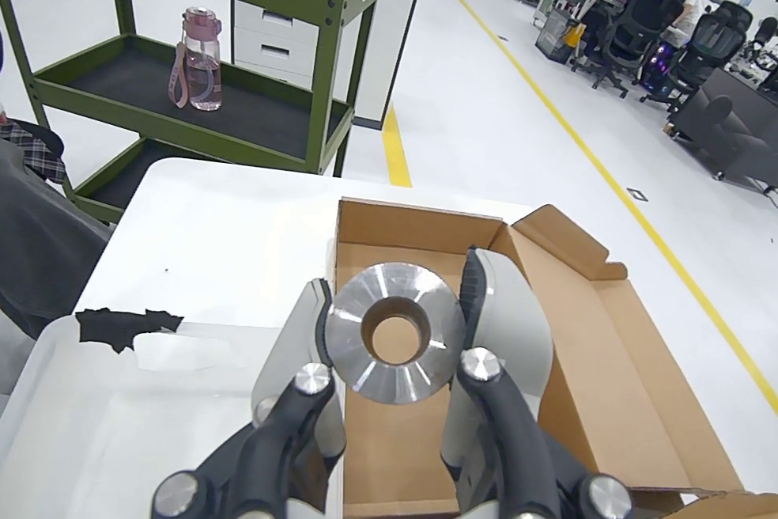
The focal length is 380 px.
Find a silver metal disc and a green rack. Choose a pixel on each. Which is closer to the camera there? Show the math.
Silver metal disc: pixel (389, 289), depth ≈ 11.5 cm
Green rack: pixel (273, 123), depth ≈ 95.7 cm
Compare the depths: 11.5 < 95.7
Answer: silver metal disc
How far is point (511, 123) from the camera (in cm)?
240.2
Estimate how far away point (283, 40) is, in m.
1.609
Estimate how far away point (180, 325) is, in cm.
26.3
